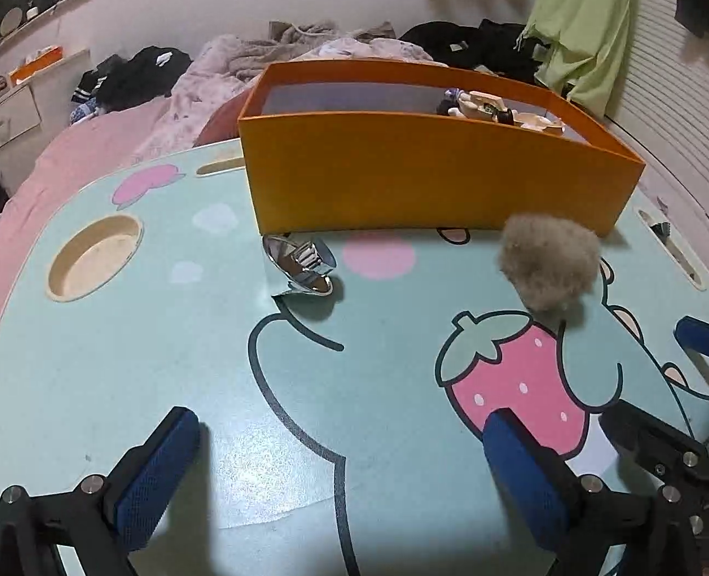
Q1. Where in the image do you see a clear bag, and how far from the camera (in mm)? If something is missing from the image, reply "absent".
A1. absent

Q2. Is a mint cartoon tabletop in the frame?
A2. yes

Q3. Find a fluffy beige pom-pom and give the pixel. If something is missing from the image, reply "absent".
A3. (549, 261)

